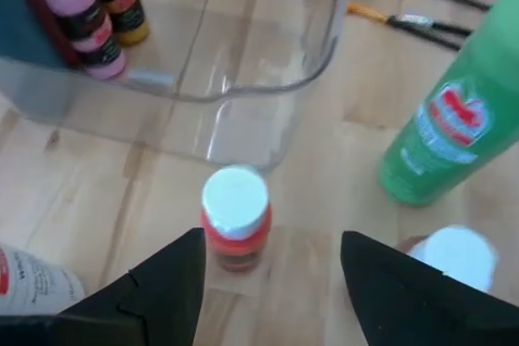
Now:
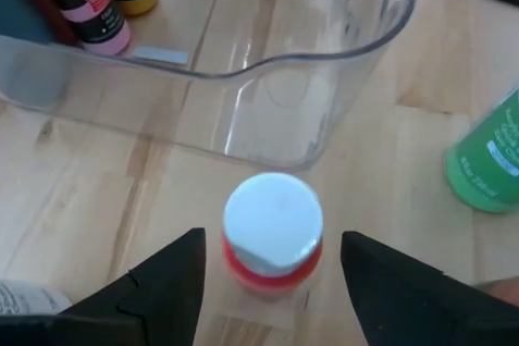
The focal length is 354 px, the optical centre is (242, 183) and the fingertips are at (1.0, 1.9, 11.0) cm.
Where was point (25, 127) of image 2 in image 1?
[35, 136]
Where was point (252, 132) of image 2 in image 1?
[228, 142]
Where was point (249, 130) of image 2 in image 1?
[226, 141]
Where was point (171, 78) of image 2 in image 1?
[158, 100]
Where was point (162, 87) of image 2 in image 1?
[152, 106]
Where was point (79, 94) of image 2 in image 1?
[82, 110]
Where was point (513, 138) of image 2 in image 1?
[415, 146]
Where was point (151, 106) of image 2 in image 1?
[143, 119]
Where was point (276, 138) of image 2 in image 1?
[247, 147]
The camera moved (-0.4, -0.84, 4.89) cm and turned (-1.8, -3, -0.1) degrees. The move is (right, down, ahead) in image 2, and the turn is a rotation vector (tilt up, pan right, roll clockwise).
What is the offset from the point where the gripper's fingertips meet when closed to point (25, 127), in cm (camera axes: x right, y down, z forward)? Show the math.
Same point in image 1: (35, 136)
Lens distortion: small
Without the rotation = (35, 136) rotated by (1.8, 3, 0.1) degrees = (58, 126)
Parallax in x = 58 - 25 = 33 px
Pixels from centre = 58 - 242 = -184 px
Depth = (focal length * move right - pixels from centre * move ahead) / parallax = (354 * (-0.4) - (-184) * 4.89) / 33 = (-141.6 - (-899.76)) / 33 = 758.16 / 33 = 23.0 cm
Right of the camera ≈ -14.3 cm
Down from the camera ≈ -3.6 cm
Offset = (right, down, depth) - fingertips = (-14.3, -3.6, 23.0) - (1.0, 1.9, 11.0) = (-15.3, -5.5, 12.0) cm
Would closing now pinch that exact spot? no
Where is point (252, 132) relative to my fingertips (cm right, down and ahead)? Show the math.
Same point in image 1: (228, 142)
Lens distortion: small
Without the rotation = (228, 142) rotated by (1.8, 3, 0.1) degrees = (247, 131)
Parallax in x = 247 - 252 = -5 px, too small to triangulate
Depth by eye ≈ 17.9 cm
Right of the camera = (x - centre x) * depth / focal length = (252 - 242) * 17.9 / 354 = 0.5 cm
Down from the camera = (y - centre y) * depth / focal length = (132 - 183) * 17.9 / 354 = -2.6 cm
Offset = (right, down, depth) - fingertips = (0.5, -2.6, 17.9) - (1.0, 1.9, 11.0) = (-0.5, -4.5, 6.9) cm
Would closing now pinch that exact spot? no
